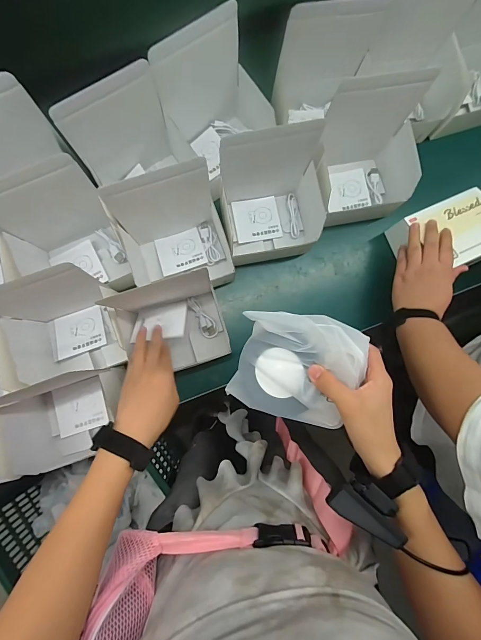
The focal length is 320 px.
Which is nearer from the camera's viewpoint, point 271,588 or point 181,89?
point 271,588

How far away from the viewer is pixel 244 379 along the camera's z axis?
40.3 centimetres

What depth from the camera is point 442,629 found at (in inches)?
11.96

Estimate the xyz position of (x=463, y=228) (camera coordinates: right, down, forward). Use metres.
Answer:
(0.367, -0.151, 0.531)

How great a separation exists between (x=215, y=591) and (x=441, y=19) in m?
0.795

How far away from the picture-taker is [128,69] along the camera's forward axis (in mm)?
413

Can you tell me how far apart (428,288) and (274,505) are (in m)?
0.384

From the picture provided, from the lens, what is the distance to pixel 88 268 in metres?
0.564

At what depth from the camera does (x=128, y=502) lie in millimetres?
1108

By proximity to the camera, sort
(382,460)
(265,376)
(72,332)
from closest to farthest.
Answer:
(382,460) → (265,376) → (72,332)

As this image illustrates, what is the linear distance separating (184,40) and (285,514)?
0.610 meters

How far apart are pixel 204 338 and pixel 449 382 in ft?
1.198

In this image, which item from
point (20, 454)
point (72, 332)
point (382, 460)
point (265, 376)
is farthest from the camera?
point (72, 332)

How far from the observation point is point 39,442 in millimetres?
507

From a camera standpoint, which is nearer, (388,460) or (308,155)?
(388,460)

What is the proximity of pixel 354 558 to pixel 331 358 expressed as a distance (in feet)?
0.738

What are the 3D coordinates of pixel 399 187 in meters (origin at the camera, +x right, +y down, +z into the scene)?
(0.280, -0.233, 0.567)

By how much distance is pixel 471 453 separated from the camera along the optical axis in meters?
0.312

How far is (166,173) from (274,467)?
43.8 cm

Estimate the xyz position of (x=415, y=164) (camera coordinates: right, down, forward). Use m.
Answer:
(0.279, -0.249, 0.517)

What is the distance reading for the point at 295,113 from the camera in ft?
2.009

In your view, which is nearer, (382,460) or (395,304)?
(382,460)

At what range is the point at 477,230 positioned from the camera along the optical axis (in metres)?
0.527
